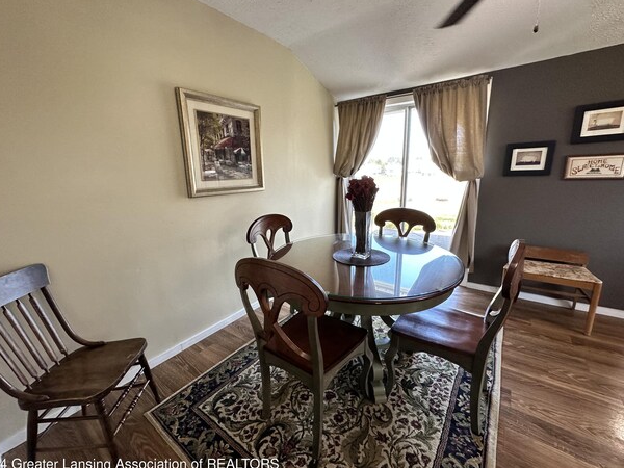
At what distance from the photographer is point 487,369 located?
6.13 ft

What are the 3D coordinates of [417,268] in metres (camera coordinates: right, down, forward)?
(0.64, 0.21, 1.63)

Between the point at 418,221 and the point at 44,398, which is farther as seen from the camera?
the point at 418,221

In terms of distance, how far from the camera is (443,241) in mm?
3361

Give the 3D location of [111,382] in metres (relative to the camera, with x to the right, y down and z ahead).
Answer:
(-0.92, 0.68, 1.20)

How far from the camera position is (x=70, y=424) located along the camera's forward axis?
1.47 metres

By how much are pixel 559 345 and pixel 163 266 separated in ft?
10.1

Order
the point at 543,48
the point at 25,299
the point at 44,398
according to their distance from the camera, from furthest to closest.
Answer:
the point at 543,48 → the point at 25,299 → the point at 44,398

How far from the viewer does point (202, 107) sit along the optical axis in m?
1.98

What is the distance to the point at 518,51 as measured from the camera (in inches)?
94.7

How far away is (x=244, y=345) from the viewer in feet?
7.05

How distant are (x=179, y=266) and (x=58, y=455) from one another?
114cm

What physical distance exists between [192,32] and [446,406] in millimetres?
2973

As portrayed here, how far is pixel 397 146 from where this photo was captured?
3.45m

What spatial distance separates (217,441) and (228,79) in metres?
2.48

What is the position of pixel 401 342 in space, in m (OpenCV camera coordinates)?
(0.51, 0.61, 1.50)

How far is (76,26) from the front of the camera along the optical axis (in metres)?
1.38

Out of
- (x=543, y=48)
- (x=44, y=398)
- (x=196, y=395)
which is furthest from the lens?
(x=543, y=48)

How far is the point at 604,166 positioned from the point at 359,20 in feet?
8.12

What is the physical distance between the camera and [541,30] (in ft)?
7.07

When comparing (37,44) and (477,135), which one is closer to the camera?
(37,44)

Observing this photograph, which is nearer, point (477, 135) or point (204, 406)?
point (204, 406)

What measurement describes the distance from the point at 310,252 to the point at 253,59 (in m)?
1.79
